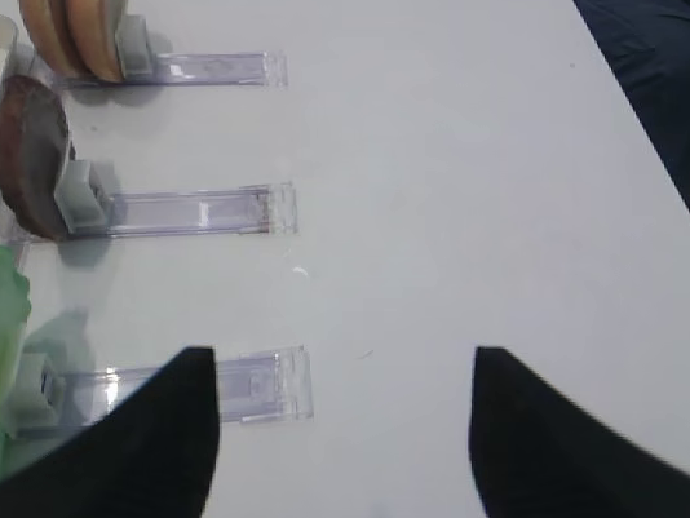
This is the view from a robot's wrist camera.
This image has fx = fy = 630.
For point column 65, row 452 and point column 141, row 248, which is farther from the camera?
=> point column 141, row 248
depth of point column 432, row 41
(in centimeters)
=> 54.0
What's the depth of point column 343, row 171 in this frame? (in centimeters)
=> 44.2
what is distance of point column 548, row 269 to the camera
(in centimeters)
=> 40.3
Judge whether point column 186, row 102 lies more than 100 cm away from the camera. (yes/no)
=> No
What is the distance between point column 548, row 269 and point column 432, row 41, measured point to point? (in centimeters)
=> 24.2
Is it more than 7 cm from the camera to point column 523, row 398? (yes/no)
=> Yes
Estimate, in the real 3D scene, the distance from point column 141, row 248 to point column 186, row 102. (in centimeters)
=> 13.8
